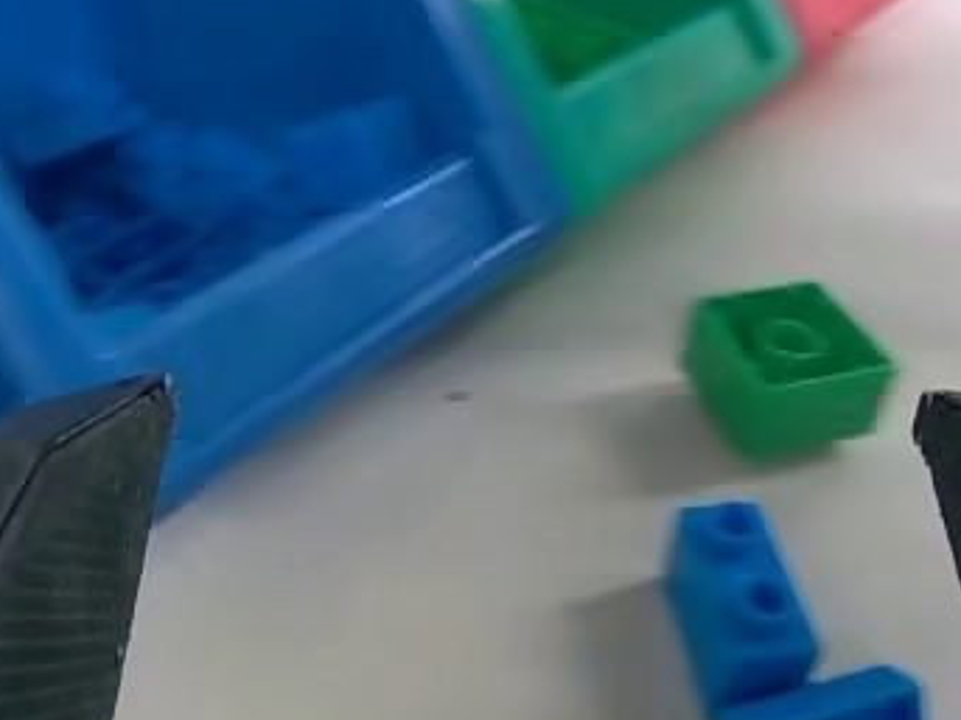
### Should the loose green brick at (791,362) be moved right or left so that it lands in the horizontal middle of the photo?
left

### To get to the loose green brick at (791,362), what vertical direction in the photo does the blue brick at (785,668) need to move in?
up

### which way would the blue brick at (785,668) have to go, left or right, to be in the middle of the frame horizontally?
left

